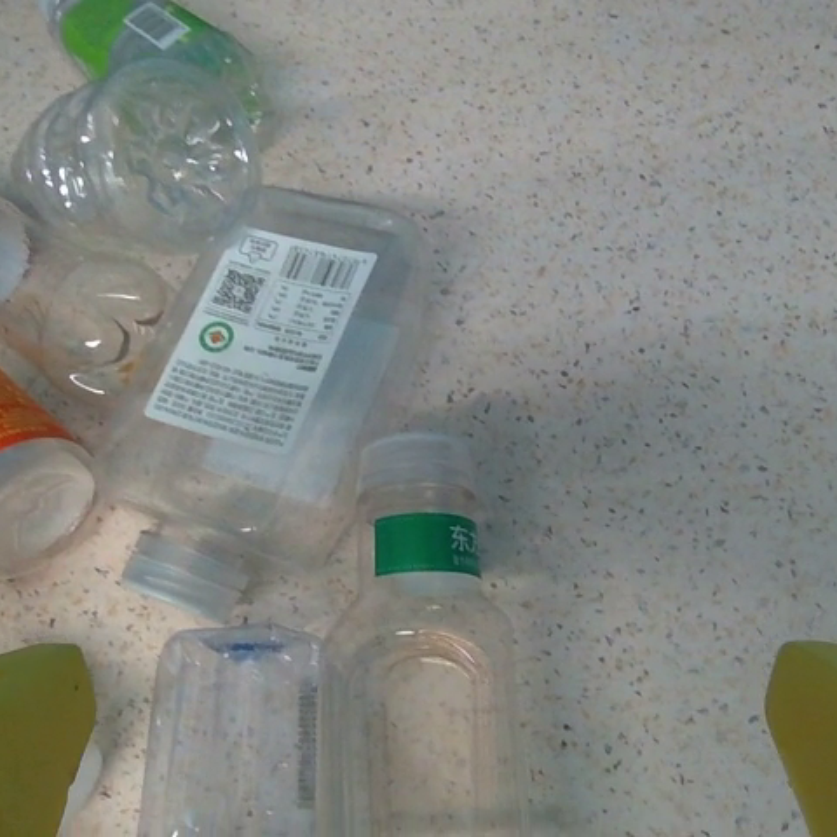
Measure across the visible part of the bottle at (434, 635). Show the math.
Actual size ≈ 6.6 cm
Opposite edges: (328, 635), (511, 635)
Size in the image = 511 - 328 = 183 px
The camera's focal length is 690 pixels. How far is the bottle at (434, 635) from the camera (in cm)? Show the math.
Depth = focal length * actual size / size in the image = 690 * 6.6 / 183 = 24.9 cm
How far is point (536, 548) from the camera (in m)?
0.25
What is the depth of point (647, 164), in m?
0.32
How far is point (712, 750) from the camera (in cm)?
21.9
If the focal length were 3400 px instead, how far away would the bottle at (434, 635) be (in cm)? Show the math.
Depth = focal length * actual size / size in the image = 3400 * 6.6 / 183 = 122.6 cm
